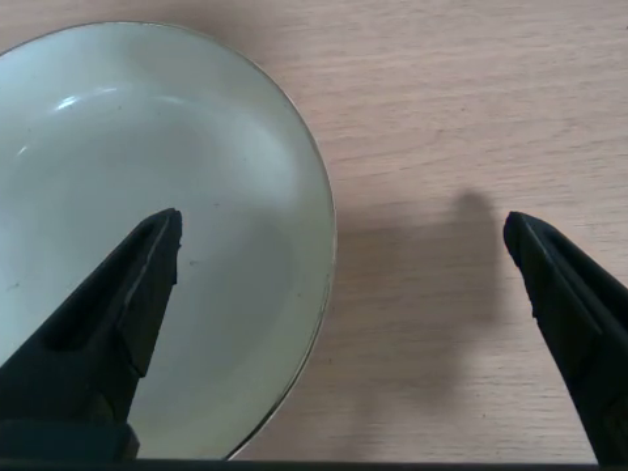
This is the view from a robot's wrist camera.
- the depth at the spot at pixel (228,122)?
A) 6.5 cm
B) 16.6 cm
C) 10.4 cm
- B)
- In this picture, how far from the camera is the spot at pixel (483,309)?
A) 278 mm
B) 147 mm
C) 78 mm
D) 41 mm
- B)
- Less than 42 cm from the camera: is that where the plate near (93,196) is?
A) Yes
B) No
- A)
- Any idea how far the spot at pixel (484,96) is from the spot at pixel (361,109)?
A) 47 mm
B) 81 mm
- A)
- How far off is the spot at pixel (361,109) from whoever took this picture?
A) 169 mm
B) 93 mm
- A)
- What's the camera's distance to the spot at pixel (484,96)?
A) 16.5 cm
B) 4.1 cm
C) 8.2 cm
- A)
